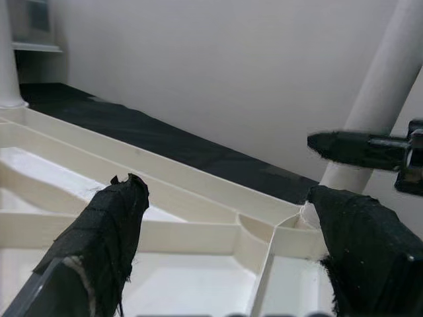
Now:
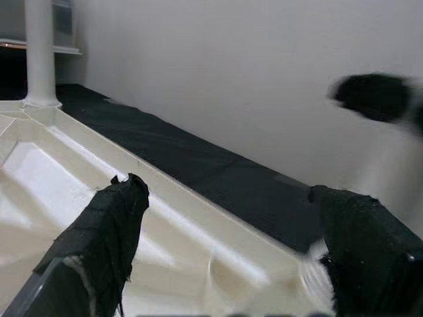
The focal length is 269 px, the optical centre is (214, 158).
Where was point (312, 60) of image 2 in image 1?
[296, 48]
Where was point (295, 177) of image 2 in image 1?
[285, 167]
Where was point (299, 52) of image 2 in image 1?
[283, 41]
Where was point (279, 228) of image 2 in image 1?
hidden
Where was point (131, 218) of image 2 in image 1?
on the gripper
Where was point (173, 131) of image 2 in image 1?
[160, 127]
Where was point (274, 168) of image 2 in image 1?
[263, 159]
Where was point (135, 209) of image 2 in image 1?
on the gripper
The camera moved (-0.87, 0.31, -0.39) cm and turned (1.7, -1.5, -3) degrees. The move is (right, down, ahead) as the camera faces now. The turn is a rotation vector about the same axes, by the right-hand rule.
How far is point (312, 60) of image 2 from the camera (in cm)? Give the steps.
Match in image 1: (296, 48)
Lens distortion: small
With the camera's turn undone = (296, 48) rotated by (-1.7, 1.5, 3) degrees = (308, 61)
Shift in x = 308 - 312 = -4 px, too small to triangulate
Estimated depth: about 47.2 cm
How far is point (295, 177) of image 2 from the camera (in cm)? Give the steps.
Match in image 1: (285, 167)
Lens distortion: small
With the camera's turn undone = (285, 167) rotated by (-1.7, 1.5, 3) degrees = (292, 179)
Shift in x = 292 - 295 = -3 px, too small to triangulate
Estimated depth: about 52.3 cm
